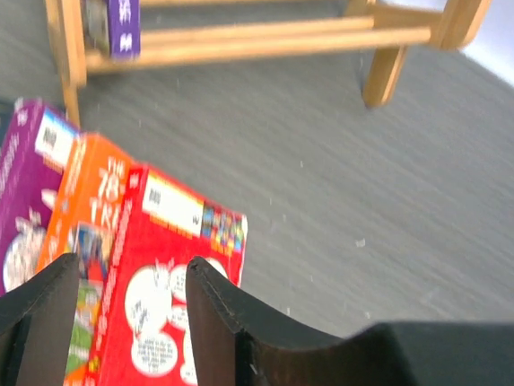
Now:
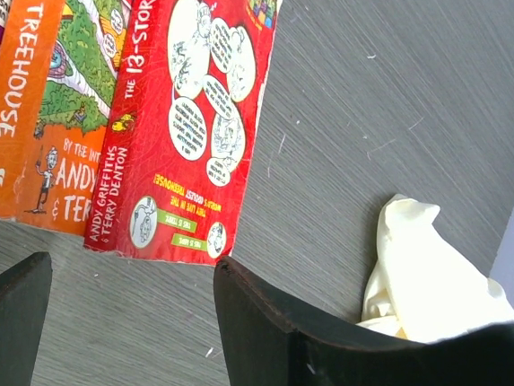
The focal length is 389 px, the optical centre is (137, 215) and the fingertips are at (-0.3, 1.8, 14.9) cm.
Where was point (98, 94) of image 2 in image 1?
[77, 348]
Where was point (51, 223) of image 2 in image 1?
out of view
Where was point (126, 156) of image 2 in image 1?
out of view
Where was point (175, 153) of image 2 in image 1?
[141, 374]
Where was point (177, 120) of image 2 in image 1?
[140, 353]
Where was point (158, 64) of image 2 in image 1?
[117, 324]
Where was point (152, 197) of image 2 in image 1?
out of view
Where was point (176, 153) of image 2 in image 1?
[142, 374]
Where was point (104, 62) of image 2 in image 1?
[81, 328]
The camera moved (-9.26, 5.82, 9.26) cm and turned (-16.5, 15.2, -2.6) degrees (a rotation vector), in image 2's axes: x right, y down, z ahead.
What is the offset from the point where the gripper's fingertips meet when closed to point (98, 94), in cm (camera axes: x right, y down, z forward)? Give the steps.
Same point in image 1: (77, 348)
Lens distortion: small
With the camera's turn undone = (77, 348) rotated by (16.5, -15.2, 2.6) degrees = (-34, 231)
Shift in y = 231 - 94 = 137 px
Pixels from centre = 231 - 215 = 16 px
Depth = (focal length · move down - pixels from centre · move ahead) / shift = (389 · 5.82 - 16 · 9.26) / 137 = (2263.98 - 148.16) / 137 = 2115.82 / 137 = 15.4 cm
Right of the camera = (x - centre x) · depth / focal length = (98 - 137) · 15.4 / 389 = -1.5 cm
Down from the camera = (y - centre y) · depth / focal length = (94 - 215) · 15.4 / 389 = -4.8 cm
From the fingertips = (right, down, depth) - fingertips = (-1.5, -4.8, 15.4) - (-0.3, 1.8, 14.9) = (-1.2, -6.6, 0.5) cm
Between the fingers? no
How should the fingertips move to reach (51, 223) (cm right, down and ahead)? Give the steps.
Same point in image 1: out of view, so can't triangulate
Estimated depth ≈ 13.9 cm
Right of the camera = (x - centre x) · depth / focal length = (51 - 137) · 13.9 / 389 = -3.1 cm
Down from the camera = (y - centre y) · depth / focal length = (223 - 215) · 13.9 / 389 = 0.3 cm
From the fingertips = (right, down, depth) - fingertips = (-3.1, 0.3, 13.9) - (-0.3, 1.8, 14.9) = (-2.8, -1.5, -1.0) cm
Between the fingers? maybe
